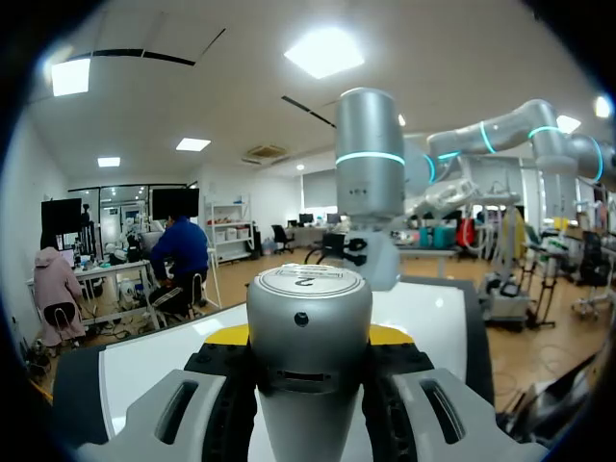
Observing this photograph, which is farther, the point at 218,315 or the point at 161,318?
the point at 161,318

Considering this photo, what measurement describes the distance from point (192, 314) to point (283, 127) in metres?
3.137

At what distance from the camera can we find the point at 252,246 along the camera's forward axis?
5.241m

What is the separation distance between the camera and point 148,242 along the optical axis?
1595mm

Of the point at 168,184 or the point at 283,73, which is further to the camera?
the point at 168,184

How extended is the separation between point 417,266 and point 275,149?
381.2 cm

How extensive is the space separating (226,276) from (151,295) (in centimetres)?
225.3

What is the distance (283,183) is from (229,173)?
175.5 centimetres

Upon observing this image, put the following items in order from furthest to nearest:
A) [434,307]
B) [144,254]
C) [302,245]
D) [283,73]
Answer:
[302,245]
[283,73]
[144,254]
[434,307]

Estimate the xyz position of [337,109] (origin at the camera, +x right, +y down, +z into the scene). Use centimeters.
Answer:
(3.6, -19.0, 25.5)

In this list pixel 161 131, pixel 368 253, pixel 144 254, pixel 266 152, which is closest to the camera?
pixel 368 253

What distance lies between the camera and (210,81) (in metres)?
1.561

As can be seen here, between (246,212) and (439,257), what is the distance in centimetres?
492.0

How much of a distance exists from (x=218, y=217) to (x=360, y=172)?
5229 millimetres

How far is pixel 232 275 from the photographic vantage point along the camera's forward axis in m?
3.631

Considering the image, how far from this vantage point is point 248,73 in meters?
1.587

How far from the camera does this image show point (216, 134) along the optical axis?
9.795 ft

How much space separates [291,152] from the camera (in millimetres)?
4605

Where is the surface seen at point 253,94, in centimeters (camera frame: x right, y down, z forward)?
(-75.0, -181.4, 202.9)

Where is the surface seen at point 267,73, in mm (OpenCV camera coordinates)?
(-503, -1803, 1648)

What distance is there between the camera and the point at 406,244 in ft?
5.285

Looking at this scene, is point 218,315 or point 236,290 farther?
point 236,290

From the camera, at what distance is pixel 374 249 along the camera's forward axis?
0.795ft
